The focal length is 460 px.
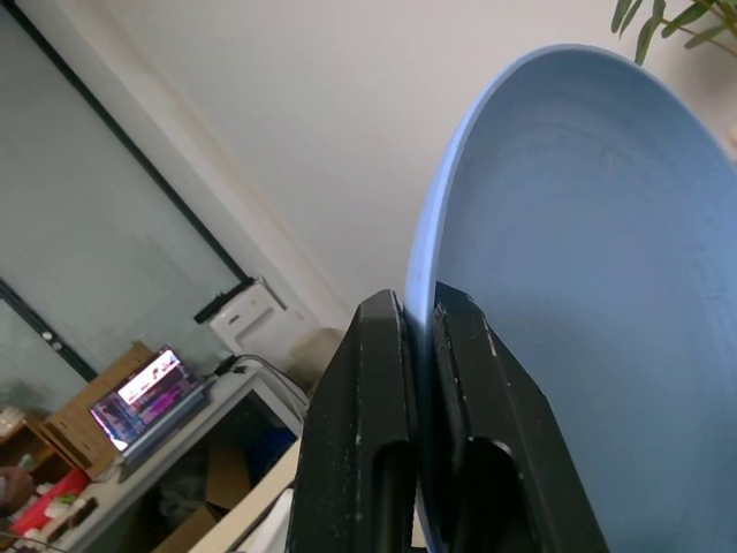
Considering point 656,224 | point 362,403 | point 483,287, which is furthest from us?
point 656,224

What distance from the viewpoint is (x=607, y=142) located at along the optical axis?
0.15 meters

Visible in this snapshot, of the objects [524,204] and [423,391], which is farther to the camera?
[524,204]

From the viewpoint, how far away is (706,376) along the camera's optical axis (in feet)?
0.54

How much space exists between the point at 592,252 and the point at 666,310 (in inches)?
1.78

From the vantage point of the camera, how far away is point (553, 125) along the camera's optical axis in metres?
0.14

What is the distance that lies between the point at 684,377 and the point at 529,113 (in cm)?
11.2

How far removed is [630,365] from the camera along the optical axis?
5.95 inches

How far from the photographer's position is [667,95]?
159 millimetres

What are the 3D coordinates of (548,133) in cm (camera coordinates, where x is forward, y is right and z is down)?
(13.9, 5.8, -4.4)

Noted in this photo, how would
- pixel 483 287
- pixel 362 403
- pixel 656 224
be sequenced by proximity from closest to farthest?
pixel 362 403 → pixel 483 287 → pixel 656 224

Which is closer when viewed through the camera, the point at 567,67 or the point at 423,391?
the point at 423,391

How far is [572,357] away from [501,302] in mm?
33

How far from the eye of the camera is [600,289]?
0.15 meters

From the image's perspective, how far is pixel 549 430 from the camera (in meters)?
0.06

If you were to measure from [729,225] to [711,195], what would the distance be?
0.044ft

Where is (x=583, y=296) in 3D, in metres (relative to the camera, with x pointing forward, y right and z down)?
(0.144, 0.070, 0.007)

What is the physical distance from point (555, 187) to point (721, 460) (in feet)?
0.35

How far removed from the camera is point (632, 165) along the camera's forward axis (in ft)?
0.54

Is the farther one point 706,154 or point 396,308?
point 706,154

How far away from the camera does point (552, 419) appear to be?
0.06 m

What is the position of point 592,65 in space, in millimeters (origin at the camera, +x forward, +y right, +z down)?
(136, 70, -64)
